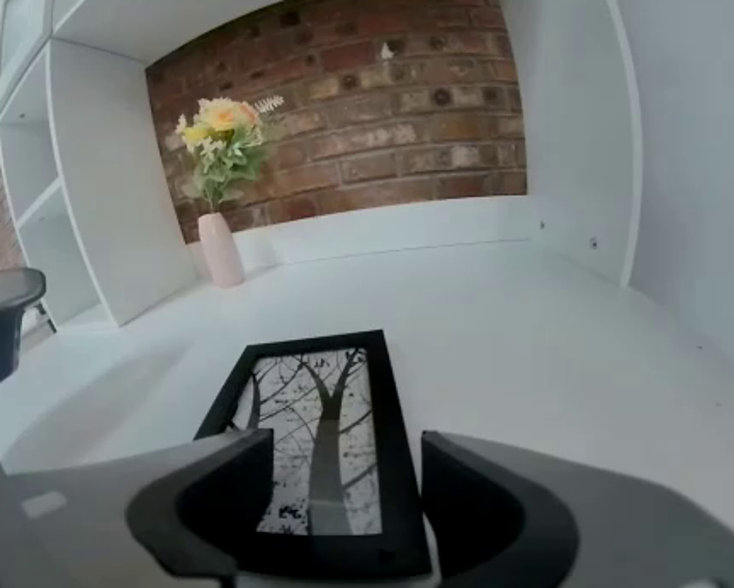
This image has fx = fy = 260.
The camera is separated from the spot at pixel [184, 259] by 0.457 meters.
In this photo, of the spot at pixel [133, 362] and the spot at pixel [563, 432], the one closer to the camera is the spot at pixel [563, 432].
How much farther the spot at pixel [143, 107] is than the spot at pixel [109, 391] from the camera: 0.163 meters.
For the spot at pixel [169, 315] versus the spot at pixel [196, 252], the deeper object is the spot at pixel [196, 252].
